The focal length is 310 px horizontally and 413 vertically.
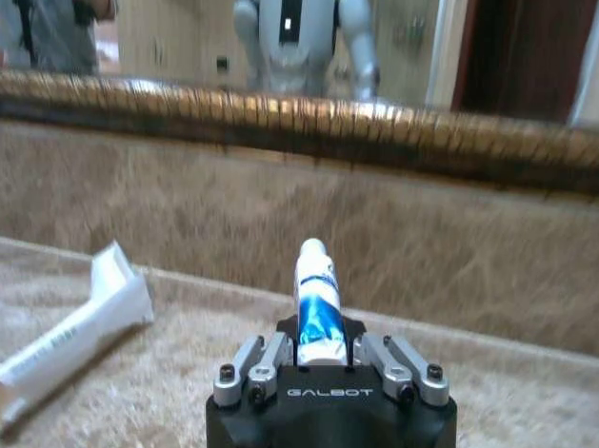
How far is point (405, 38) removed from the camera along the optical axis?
2478 millimetres

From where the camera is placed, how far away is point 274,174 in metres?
0.354

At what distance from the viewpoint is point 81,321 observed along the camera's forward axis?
0.825 feet

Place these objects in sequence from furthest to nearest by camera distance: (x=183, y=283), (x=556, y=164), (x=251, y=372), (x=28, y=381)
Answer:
(x=183, y=283) → (x=556, y=164) → (x=28, y=381) → (x=251, y=372)

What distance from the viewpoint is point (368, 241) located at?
34.9cm

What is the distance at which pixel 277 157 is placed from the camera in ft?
1.147

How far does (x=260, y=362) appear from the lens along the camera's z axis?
0.473 feet

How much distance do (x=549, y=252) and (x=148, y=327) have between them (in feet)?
1.373

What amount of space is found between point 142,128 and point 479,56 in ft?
4.593

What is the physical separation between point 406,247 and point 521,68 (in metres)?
1.108

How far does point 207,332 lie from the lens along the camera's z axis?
1.040ft

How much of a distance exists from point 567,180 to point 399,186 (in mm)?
157

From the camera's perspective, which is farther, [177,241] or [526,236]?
[177,241]

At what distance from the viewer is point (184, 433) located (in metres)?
0.222

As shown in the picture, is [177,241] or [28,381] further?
[177,241]

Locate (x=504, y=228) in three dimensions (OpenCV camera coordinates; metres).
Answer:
(0.214, 0.004, 0.320)

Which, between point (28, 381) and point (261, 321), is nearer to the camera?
point (28, 381)

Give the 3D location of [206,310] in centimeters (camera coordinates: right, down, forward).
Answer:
(-10.5, 7.3, 34.8)

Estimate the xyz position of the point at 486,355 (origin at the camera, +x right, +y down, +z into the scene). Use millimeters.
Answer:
(197, 104, 321)

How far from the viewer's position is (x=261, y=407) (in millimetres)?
120

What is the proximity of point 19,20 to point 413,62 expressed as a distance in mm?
2401

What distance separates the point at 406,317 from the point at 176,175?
0.301m

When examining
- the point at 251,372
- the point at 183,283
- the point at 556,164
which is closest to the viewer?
the point at 251,372
